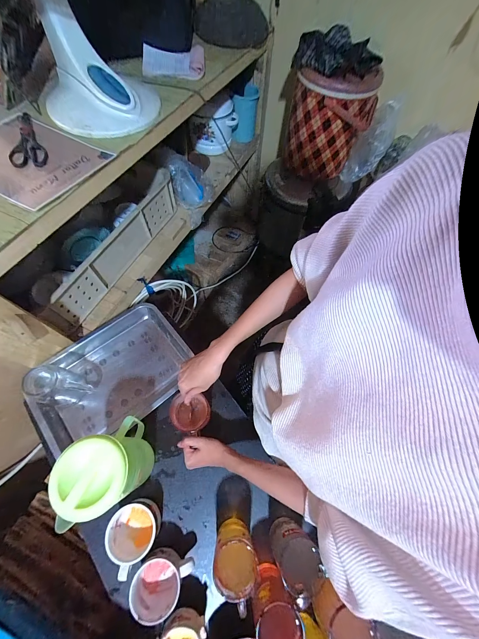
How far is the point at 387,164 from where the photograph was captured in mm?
1099

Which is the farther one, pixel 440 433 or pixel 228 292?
pixel 228 292

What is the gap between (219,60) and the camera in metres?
0.794

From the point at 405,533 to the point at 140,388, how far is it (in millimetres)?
560

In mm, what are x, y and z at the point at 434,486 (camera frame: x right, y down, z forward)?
(142, 122, 179)

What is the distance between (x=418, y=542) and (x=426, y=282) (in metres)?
0.199

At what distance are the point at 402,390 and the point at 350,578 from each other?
20.1 cm

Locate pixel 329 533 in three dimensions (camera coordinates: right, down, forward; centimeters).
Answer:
(10.4, 24.9, 28.6)

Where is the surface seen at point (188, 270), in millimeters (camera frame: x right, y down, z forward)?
(-282, -273, 1360)

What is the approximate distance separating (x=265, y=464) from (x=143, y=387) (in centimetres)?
34.2

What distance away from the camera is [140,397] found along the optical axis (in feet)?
1.973

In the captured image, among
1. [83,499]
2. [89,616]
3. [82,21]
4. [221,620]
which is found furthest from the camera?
[82,21]

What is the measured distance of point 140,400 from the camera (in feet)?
1.967

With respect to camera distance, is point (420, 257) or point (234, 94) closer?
point (420, 257)

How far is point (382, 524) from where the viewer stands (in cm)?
21.0

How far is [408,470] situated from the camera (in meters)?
0.195

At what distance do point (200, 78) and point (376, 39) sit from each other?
2.315 feet

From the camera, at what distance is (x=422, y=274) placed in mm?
210

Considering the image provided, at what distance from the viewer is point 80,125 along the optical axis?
566 mm

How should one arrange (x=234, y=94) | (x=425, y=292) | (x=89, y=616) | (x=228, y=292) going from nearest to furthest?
(x=425, y=292)
(x=89, y=616)
(x=234, y=94)
(x=228, y=292)

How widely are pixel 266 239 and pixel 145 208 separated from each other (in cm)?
95.2

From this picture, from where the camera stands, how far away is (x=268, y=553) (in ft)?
1.956
